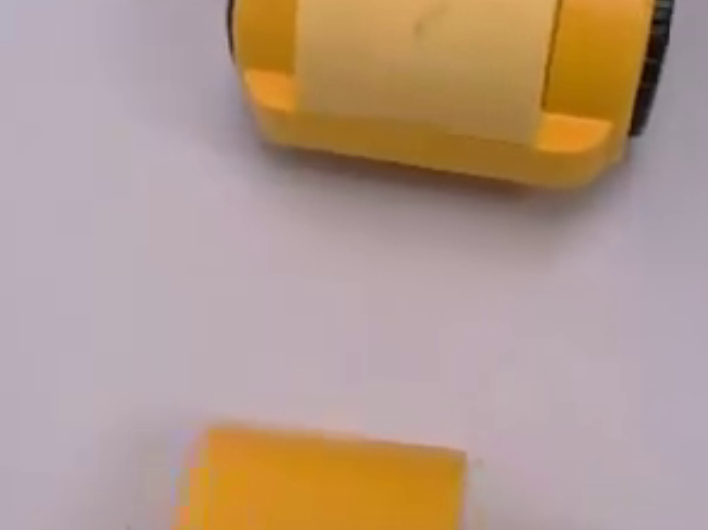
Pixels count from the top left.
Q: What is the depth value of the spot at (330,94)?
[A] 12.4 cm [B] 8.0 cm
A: A
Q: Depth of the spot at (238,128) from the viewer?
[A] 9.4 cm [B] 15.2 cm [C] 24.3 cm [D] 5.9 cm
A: B
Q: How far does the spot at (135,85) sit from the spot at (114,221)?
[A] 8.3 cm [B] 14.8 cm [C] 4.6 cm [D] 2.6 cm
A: D
